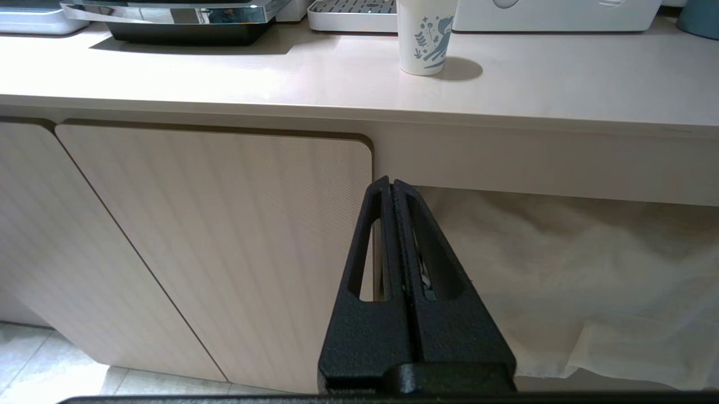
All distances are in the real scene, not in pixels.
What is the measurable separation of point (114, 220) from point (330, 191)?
36.9 cm

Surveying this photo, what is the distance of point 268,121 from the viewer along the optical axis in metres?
0.412

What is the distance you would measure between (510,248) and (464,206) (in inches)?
4.43

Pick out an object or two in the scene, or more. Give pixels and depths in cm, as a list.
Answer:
- table [224, 62]: 48.8 cm

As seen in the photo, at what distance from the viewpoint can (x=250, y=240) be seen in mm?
554

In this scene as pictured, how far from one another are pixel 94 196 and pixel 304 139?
14.20 inches

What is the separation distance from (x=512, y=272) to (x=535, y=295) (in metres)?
0.065

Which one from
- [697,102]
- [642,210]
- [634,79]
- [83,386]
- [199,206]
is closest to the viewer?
[697,102]

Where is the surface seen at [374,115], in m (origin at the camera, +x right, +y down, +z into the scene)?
(0.015, -0.095, 0.387)

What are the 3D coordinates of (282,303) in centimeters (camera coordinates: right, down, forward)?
(-14.4, 18.2, 67.2)

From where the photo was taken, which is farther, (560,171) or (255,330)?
(255,330)

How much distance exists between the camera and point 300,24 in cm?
59.6

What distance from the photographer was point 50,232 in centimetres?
62.4

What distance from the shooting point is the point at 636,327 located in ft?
2.191

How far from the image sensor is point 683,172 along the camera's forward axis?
383 mm

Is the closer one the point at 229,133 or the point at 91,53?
the point at 229,133

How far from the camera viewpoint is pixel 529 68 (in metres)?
0.451

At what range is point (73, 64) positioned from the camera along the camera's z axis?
0.501 m
